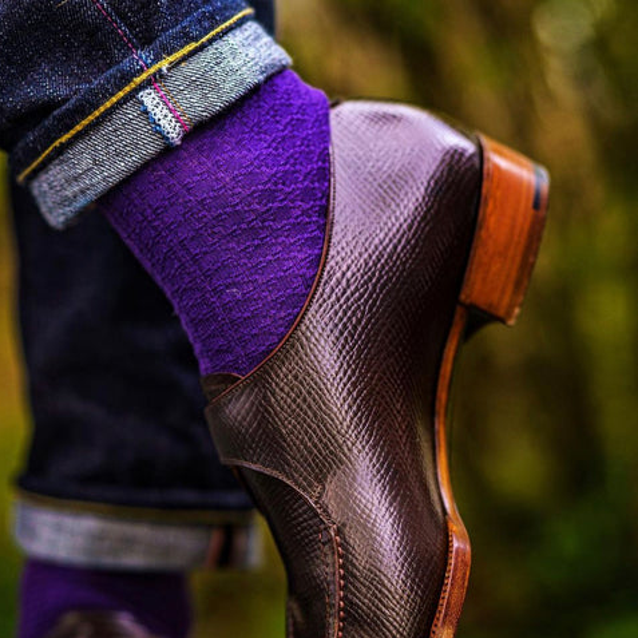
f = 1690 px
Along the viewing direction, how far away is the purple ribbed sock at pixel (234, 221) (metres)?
0.589 meters
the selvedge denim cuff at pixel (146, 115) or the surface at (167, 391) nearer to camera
the selvedge denim cuff at pixel (146, 115)
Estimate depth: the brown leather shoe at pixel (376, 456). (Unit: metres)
0.574 meters
